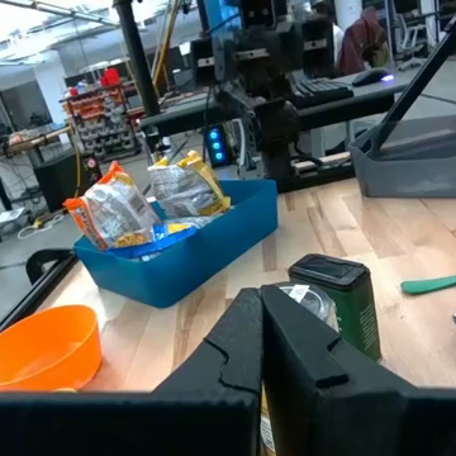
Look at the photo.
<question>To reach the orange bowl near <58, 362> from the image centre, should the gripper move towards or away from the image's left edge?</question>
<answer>towards</answer>
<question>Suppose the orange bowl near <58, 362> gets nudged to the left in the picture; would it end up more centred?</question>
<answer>no</answer>
